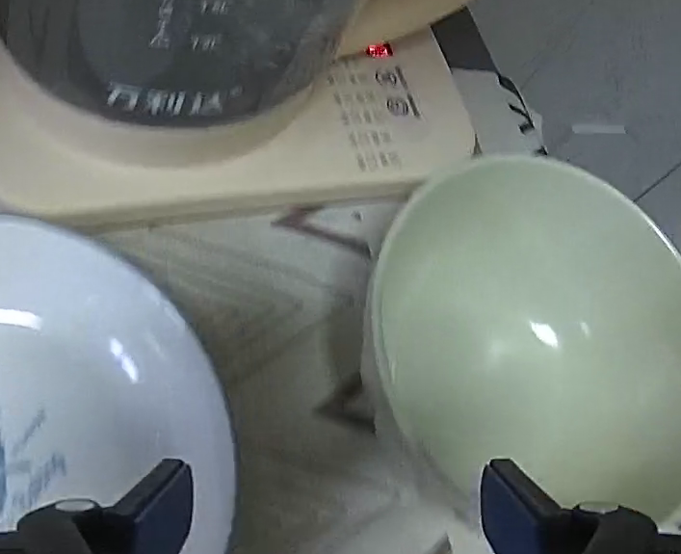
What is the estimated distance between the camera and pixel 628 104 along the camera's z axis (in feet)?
2.339

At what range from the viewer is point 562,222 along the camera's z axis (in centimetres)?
28.3

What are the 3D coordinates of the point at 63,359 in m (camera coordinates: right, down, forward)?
(-0.101, 0.030, 0.246)

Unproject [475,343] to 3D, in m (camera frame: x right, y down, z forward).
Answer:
(0.059, 0.029, 0.309)

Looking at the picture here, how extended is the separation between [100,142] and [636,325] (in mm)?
227

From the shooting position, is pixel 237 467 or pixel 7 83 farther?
pixel 7 83

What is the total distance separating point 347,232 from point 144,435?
0.410ft

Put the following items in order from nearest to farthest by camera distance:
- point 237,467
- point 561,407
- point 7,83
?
point 237,467, point 7,83, point 561,407

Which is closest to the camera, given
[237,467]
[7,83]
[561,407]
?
[237,467]

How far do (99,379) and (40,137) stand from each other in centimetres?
9.7

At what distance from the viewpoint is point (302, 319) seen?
0.289 m

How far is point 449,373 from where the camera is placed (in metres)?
0.300

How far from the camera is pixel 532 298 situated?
304 millimetres

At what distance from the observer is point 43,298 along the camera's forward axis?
0.798 feet

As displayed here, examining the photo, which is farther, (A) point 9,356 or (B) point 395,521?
(B) point 395,521

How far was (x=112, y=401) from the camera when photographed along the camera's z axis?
0.249 m

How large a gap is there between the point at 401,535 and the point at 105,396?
123 mm

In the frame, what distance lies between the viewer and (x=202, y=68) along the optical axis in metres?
0.219

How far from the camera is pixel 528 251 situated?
29.3 cm

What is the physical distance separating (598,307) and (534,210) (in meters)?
0.053

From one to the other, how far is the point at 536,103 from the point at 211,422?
537 mm

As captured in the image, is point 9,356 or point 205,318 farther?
point 205,318

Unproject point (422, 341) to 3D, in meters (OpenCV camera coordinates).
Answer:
(0.035, 0.027, 0.302)
